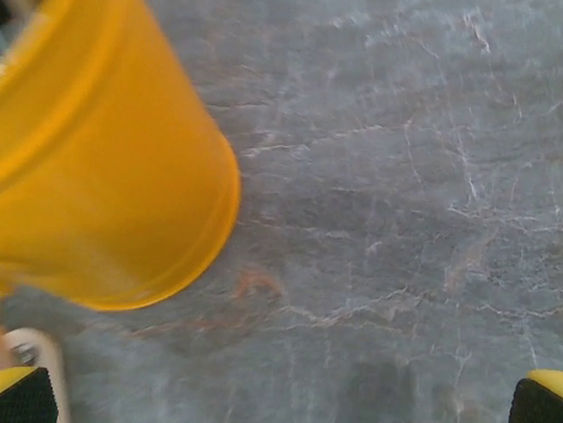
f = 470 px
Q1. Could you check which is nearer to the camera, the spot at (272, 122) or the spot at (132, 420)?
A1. spot at (132, 420)

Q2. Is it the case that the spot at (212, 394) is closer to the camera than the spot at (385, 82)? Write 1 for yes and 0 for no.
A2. 1

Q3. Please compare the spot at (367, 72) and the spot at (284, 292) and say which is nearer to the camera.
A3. spot at (284, 292)

